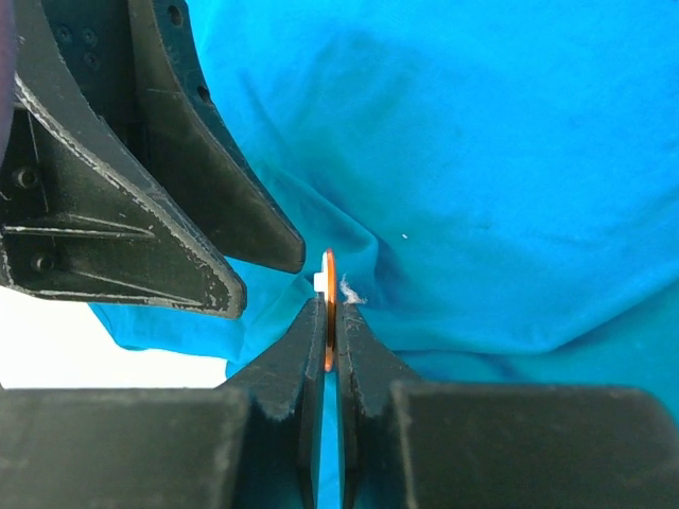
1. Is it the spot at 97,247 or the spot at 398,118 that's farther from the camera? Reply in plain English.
The spot at 398,118 is deeper.
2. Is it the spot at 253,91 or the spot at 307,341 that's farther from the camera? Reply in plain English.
The spot at 253,91 is deeper.
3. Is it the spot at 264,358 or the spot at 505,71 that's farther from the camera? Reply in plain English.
The spot at 505,71 is deeper.
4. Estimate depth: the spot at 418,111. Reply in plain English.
9.3in from the camera.
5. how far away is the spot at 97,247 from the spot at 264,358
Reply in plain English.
roughly 3.7in
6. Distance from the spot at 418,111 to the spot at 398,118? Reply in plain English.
Straight line: 0.4in.
